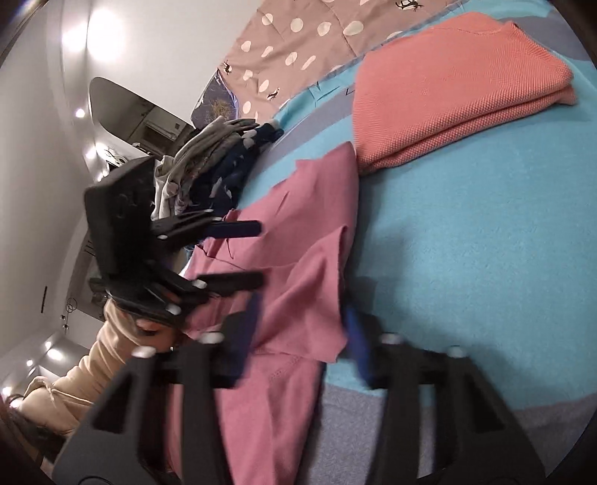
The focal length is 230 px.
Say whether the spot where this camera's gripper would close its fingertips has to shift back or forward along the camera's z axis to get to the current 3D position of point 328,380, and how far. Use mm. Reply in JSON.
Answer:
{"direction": "back", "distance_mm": 20}

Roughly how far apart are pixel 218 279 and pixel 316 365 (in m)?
0.088

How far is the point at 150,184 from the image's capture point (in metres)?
0.167

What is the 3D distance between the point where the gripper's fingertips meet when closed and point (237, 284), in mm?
51

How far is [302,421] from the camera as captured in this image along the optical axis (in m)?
0.102

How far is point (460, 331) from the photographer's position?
2.89 inches

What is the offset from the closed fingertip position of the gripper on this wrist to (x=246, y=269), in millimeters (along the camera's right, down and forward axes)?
(-57, -2, 113)

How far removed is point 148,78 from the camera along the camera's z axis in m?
1.211

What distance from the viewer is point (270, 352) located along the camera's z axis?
14.6 cm

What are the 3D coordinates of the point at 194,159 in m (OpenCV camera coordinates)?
(-0.185, -0.138, 0.362)

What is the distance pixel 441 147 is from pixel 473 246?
7.1cm

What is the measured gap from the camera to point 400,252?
4.55 inches

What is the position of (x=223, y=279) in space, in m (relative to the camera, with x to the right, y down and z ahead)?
(-0.053, 0.030, 0.154)

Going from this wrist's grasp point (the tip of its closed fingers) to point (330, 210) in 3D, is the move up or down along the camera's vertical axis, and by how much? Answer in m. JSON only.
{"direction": "up", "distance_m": 0.056}

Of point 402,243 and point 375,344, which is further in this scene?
point 402,243

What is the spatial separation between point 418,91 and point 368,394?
19.4 cm

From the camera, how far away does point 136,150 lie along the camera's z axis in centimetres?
238.4

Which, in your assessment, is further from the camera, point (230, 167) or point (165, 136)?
point (165, 136)

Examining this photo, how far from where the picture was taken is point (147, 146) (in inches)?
115.34

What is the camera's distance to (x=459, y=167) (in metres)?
0.103

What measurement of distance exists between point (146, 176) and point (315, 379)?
195 millimetres

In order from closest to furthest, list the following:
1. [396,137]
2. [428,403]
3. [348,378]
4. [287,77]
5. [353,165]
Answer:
[428,403], [348,378], [396,137], [353,165], [287,77]

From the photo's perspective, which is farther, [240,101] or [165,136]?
[165,136]

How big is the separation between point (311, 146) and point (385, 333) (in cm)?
23.2

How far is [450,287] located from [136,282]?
0.200 m

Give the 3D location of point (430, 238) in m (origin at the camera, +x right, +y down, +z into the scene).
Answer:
(0.068, 0.001, 0.105)

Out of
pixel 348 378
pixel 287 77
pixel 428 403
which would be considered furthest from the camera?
pixel 287 77
